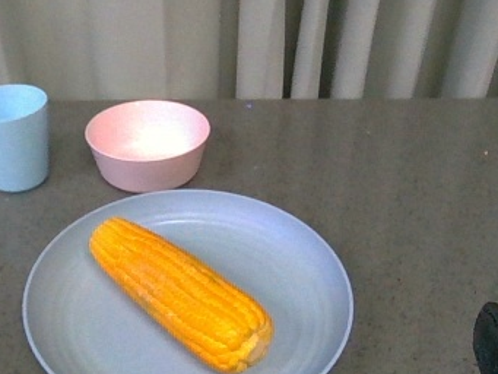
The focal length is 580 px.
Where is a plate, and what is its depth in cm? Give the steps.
Location: (94, 341)
Endpoints: (22, 310), (352, 310)
Size in pixels = 352 - 22 = 330 px
Real size: about 21.4 cm
Distance = focal length * real size / size in pixels = 580 * 21.4 / 330 = 37.6 cm
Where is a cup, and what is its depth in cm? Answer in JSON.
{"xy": [16, 132], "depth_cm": 50.5}
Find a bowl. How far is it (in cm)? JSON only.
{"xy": [146, 143], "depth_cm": 60.6}
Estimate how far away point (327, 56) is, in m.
0.710
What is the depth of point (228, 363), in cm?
34.3
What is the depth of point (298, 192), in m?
0.543
